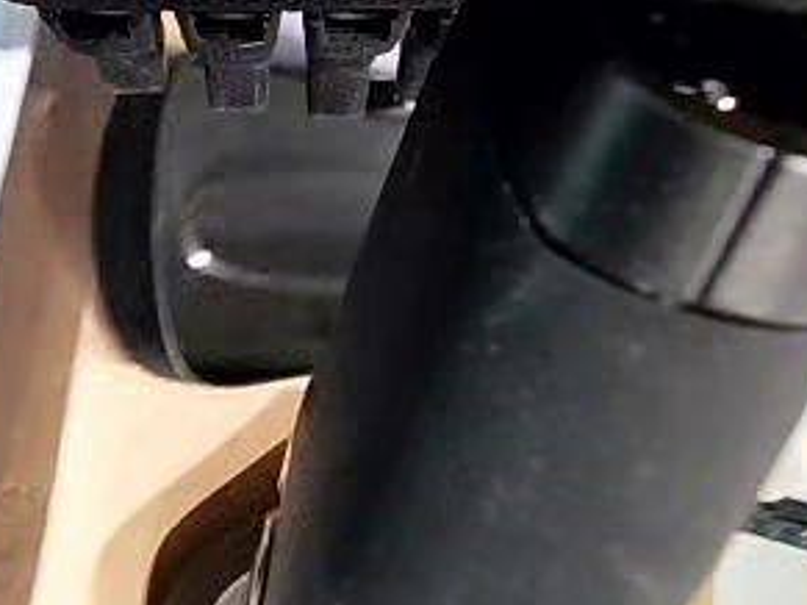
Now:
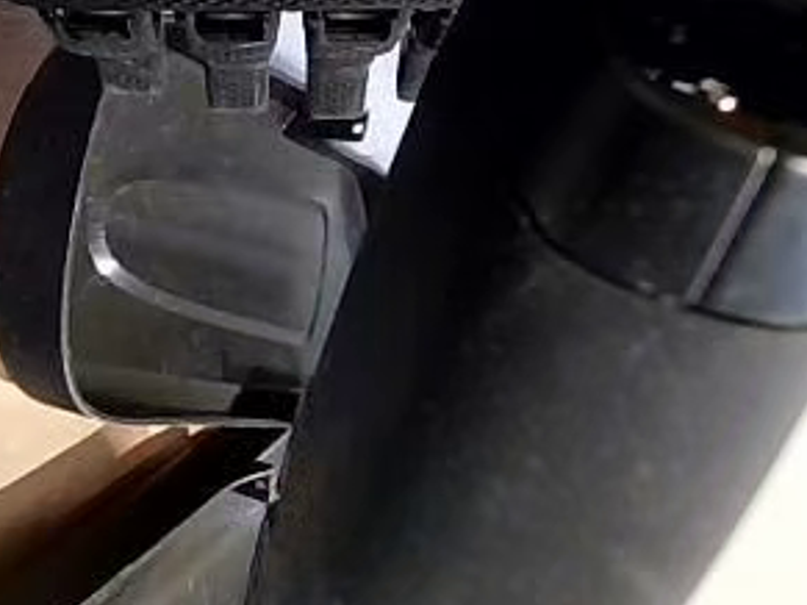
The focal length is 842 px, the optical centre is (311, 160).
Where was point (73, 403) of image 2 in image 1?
[183, 380]
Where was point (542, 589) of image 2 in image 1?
on the gripper
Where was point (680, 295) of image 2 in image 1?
on the gripper
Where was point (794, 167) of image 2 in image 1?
on the gripper
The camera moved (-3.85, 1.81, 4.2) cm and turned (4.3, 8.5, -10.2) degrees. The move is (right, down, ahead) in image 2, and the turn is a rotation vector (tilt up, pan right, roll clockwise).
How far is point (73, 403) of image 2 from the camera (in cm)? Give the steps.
Same point in image 1: (183, 380)
Lens distortion: small
Without the rotation = (183, 380) rotated by (-4.3, -8.5, 10.2) degrees = (2, 419)
Disparity in x = 2 - 73 = -71 px
Pixels from centre = 2 - 311 = -309 px
Depth = (focal length · move right - pixels from centre · move ahead) / disparity = (842 · (-3.85) - (-309) · 4.2) / (-71) = (-3241.7 - (-1297.8)) / (-71) = -1943.9 / (-71) = 27.4 cm
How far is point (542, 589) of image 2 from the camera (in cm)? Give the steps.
Same point in image 1: it moves with the camera, so can't triangulate
Depth by eye ≈ 7.5 cm
